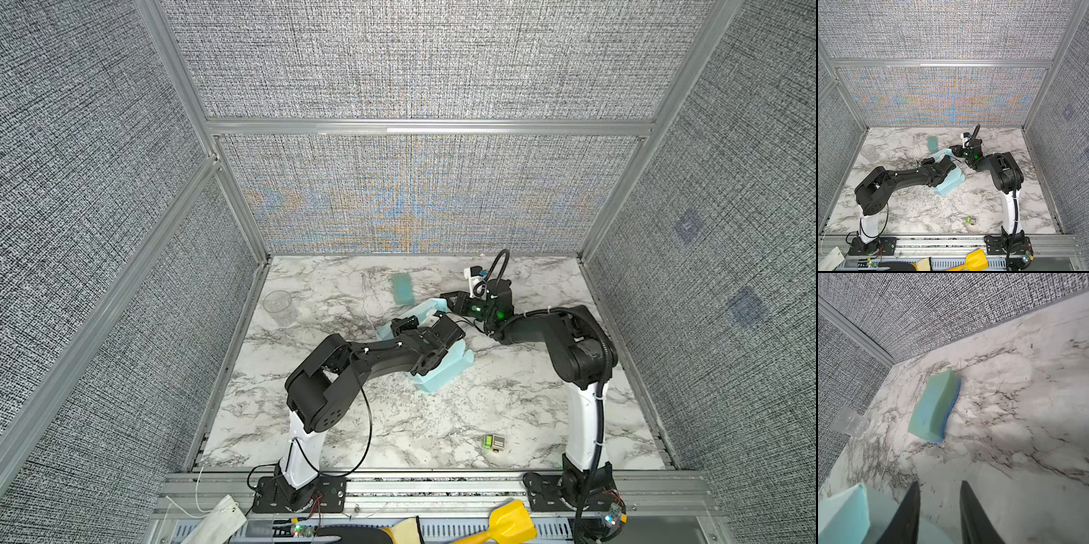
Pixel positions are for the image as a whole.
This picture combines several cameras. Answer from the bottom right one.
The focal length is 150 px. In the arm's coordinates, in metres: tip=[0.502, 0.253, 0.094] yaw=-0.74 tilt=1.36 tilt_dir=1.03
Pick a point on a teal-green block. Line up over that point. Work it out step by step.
Teal-green block: pixel (933, 406)
Where the gripper would land: (996, 513)
Gap right in the picture ≈ -0.046 m
Gap up in the picture ≈ 0.129 m
Picture right, in the arm's axes = (cos(yaw), sin(yaw)) = (cos(-0.74), sin(-0.74)) = (0.738, -0.674)
Picture up, in the arm's axes = (-sin(yaw), cos(yaw)) = (0.674, 0.738)
Move = gap right × picture right + gap up × picture up = -0.046 × (0.738, -0.674) + 0.129 × (0.674, 0.738) = (0.053, 0.126) m
New position = tip + move = (0.502, 0.253) + (0.053, 0.126) = (0.555, 0.379) m
Distance to move = √(0.053² + 0.126²) = 0.137 m
Lined up before moving (within 0.02 m)? 0.137 ≥ 0.02, so no
